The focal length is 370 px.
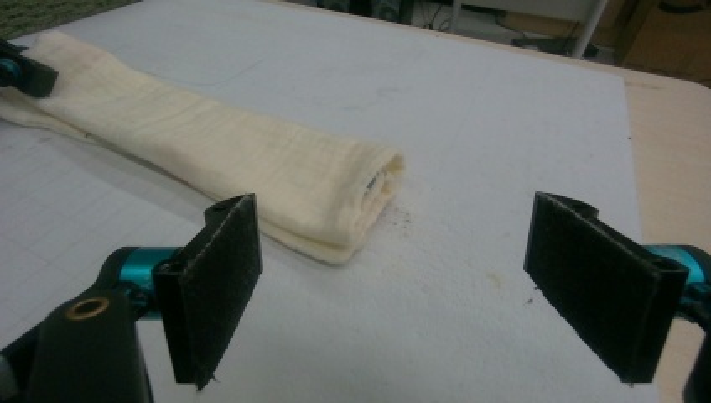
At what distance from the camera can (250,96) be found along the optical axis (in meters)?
0.310

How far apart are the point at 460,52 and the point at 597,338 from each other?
1.224 ft

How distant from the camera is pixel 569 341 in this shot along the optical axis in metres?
0.162

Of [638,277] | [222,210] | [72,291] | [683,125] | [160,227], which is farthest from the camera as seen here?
[683,125]

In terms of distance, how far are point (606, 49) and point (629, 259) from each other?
256.8 centimetres

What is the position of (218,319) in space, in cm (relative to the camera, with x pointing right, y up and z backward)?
(-2.9, -2.5, -7.7)

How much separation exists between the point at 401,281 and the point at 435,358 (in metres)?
0.040

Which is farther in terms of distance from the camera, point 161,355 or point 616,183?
point 616,183

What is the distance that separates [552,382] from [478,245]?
72mm

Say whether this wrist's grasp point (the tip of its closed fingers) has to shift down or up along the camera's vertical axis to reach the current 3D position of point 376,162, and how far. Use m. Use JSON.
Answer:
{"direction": "up", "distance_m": 0.027}

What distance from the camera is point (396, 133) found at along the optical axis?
27.7cm

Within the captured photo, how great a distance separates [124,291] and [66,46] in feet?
1.058

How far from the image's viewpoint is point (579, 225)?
0.082m

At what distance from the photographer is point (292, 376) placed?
0.148 metres

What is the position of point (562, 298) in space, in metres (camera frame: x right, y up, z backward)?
(0.050, -0.024, -0.088)

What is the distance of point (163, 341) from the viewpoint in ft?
0.512

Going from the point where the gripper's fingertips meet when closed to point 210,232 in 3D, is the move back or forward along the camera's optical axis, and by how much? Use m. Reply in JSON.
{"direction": "back", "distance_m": 0.033}

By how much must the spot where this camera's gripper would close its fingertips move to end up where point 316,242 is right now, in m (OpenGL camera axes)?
(-0.029, -0.015, -0.073)

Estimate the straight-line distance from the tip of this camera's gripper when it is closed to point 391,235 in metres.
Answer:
0.093

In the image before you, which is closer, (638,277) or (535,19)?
(638,277)

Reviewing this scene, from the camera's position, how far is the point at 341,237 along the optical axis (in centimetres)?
17.4

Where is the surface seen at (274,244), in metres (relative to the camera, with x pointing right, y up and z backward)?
(-0.044, -0.023, -0.197)

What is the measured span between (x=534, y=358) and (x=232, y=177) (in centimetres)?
17.5

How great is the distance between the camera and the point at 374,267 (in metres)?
0.188

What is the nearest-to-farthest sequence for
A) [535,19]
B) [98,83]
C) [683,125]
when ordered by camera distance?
[98,83] < [683,125] < [535,19]

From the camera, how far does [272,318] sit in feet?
0.546

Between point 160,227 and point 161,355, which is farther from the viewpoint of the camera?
point 160,227
